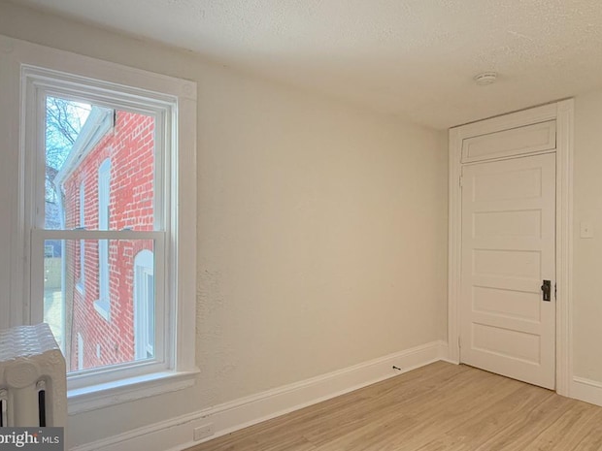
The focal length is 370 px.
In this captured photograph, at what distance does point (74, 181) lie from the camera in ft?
6.84

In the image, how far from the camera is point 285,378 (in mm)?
2750

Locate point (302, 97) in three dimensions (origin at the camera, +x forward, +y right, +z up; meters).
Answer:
(2.85, 0.01, 0.98)

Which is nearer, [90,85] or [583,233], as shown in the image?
[90,85]

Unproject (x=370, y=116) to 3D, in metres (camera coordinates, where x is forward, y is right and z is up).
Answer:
(3.29, 0.61, 0.96)

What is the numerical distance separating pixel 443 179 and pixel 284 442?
2.89 metres

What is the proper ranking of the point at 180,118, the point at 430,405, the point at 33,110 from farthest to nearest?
the point at 430,405 > the point at 180,118 > the point at 33,110

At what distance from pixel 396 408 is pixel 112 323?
207 centimetres

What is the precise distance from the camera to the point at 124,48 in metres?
2.11

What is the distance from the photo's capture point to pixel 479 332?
3.61 meters

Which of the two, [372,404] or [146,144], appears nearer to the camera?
[146,144]

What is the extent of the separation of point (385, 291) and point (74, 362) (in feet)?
8.02

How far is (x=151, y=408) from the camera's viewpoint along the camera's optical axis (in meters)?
2.16

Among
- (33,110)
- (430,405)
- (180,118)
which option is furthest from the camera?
(430,405)

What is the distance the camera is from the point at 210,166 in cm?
239

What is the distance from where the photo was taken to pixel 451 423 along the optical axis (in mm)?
2565

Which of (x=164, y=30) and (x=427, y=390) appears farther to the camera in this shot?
(x=427, y=390)

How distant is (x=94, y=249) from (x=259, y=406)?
1498 mm

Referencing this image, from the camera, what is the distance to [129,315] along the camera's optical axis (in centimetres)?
224

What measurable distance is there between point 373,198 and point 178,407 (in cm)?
220

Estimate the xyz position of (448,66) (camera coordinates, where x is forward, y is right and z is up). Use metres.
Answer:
(2.46, 0.97, 1.05)

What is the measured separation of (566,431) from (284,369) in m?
1.92

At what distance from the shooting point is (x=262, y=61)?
7.86ft
